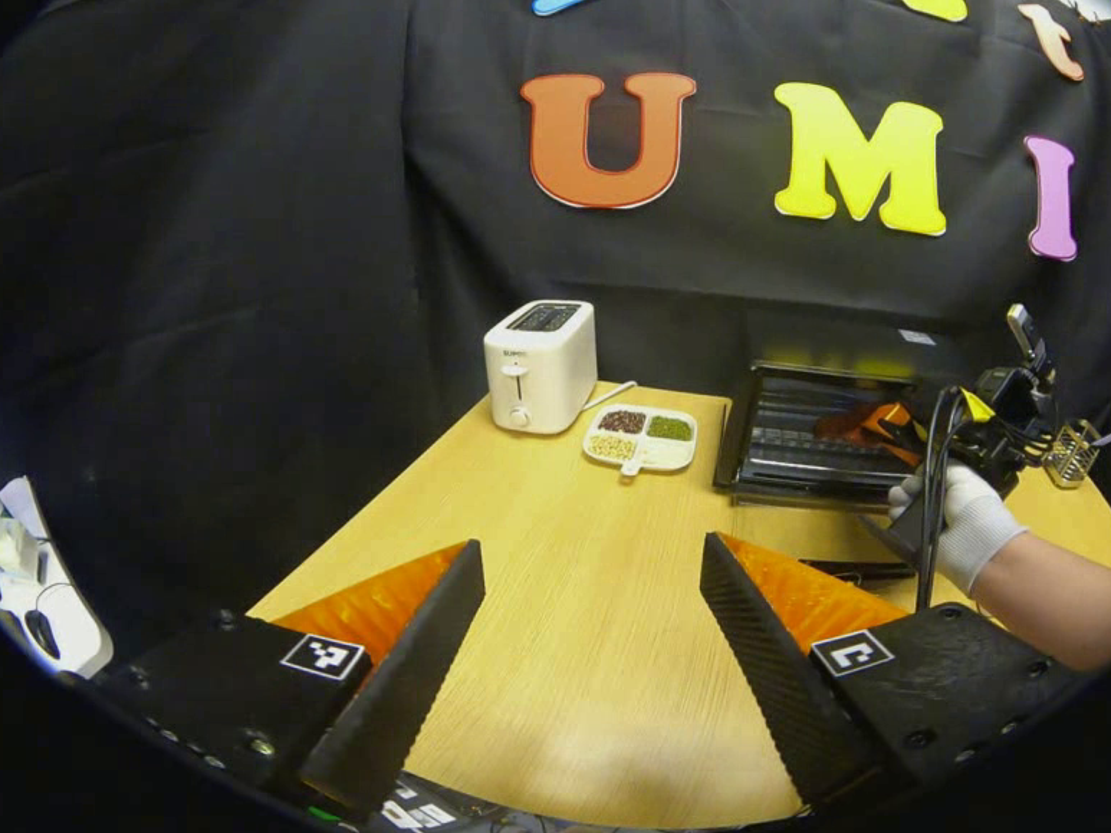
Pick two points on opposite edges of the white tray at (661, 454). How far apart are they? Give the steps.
Actual size ~ 14.9 cm
Edge pixels: (583, 435), (695, 447)
Size in pixels = sqrt((695 - 583)**2 + (447 - 435)**2) = 113 px
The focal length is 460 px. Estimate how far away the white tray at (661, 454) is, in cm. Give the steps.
Depth = focal length * actual size / size in pixels = 460 * 14.9 / 113 = 60.7 cm
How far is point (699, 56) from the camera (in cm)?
59.6
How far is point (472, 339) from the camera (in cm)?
86.6
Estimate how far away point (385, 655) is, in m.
0.072
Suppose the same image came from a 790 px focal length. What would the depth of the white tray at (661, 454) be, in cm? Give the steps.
Depth = focal length * actual size / size in pixels = 790 * 14.9 / 113 = 104.2 cm
